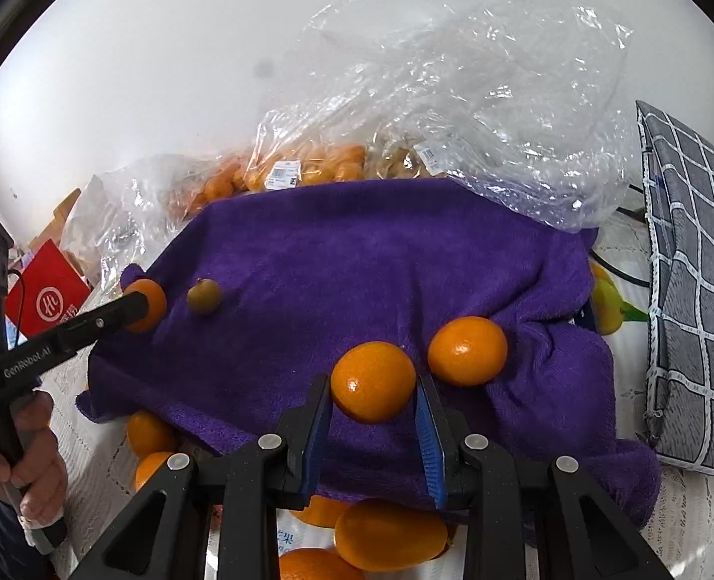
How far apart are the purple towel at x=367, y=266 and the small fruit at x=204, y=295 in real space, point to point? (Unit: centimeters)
12.2 centimeters
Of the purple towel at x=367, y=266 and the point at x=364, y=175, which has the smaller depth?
the purple towel at x=367, y=266
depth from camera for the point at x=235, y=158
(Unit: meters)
0.404 meters
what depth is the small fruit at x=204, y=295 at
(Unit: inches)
8.1 inches
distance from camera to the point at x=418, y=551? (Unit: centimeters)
7.7 centimeters
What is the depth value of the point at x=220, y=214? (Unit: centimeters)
29.1 centimeters
